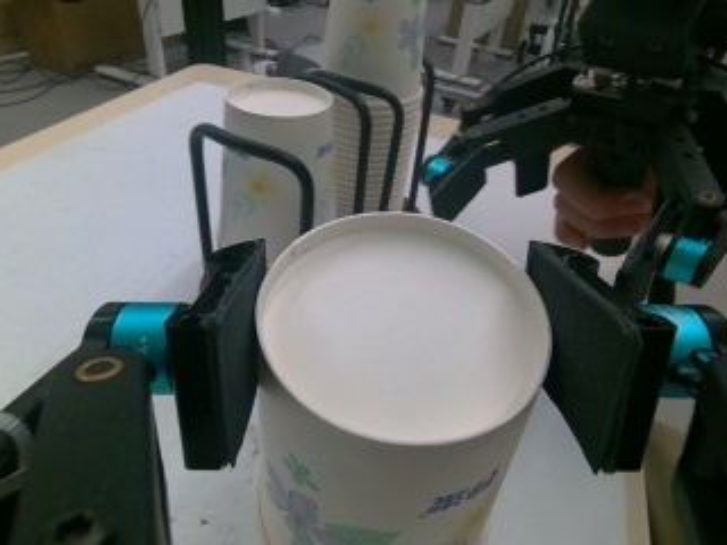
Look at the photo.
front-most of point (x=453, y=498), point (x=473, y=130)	Point (x=453, y=498)
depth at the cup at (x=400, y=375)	7.9 centimetres
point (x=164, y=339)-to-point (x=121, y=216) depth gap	30.0 centimetres
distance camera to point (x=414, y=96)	31.6 centimetres
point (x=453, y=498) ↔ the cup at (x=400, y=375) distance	2.2 centimetres
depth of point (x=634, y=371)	7.1 centimetres
